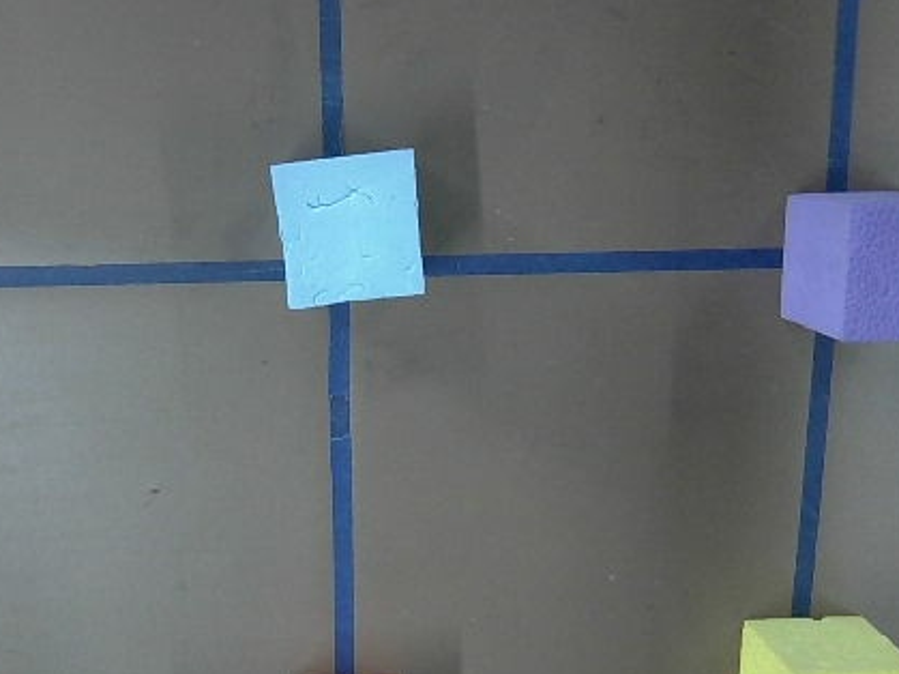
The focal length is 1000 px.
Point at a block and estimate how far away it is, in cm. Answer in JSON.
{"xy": [882, 265], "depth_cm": 41.3}
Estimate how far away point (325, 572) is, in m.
0.505
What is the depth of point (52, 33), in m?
0.451
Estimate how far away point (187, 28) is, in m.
0.452
